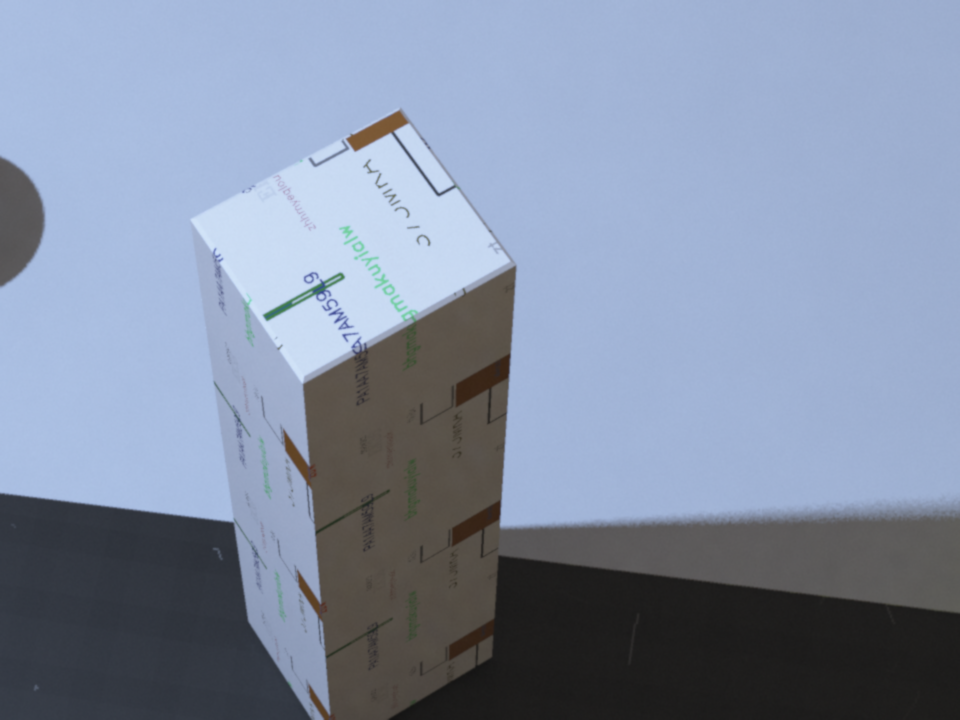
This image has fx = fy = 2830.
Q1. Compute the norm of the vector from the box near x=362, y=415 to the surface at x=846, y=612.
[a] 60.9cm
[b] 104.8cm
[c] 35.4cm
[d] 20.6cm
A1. [d] 20.6cm

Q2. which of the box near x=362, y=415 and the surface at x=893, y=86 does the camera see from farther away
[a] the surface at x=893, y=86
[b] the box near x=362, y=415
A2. [a] the surface at x=893, y=86

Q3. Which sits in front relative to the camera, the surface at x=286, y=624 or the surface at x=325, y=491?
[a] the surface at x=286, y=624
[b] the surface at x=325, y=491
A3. [b] the surface at x=325, y=491

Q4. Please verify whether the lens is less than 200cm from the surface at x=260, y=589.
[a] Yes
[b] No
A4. [a] Yes

